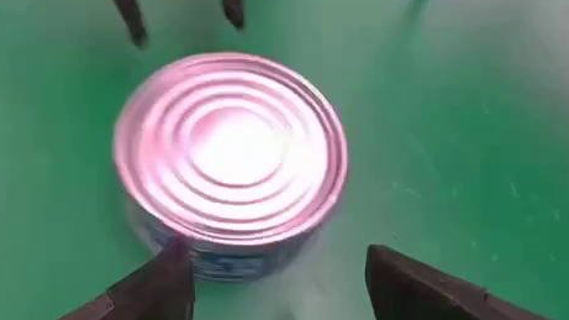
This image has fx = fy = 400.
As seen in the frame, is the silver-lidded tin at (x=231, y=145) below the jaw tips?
no

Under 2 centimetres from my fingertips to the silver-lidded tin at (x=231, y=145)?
no

